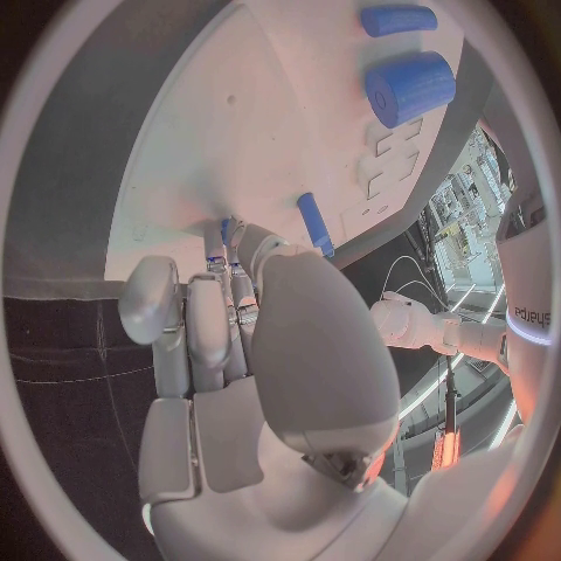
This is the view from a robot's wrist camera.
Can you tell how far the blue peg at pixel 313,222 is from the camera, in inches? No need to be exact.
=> 5 in
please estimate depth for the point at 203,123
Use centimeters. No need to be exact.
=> 6 cm
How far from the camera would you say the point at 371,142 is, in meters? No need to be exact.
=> 0.10 m
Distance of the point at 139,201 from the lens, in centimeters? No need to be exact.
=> 8 cm
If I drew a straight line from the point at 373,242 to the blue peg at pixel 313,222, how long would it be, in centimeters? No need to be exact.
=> 52 cm
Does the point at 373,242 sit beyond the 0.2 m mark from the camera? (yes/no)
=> yes
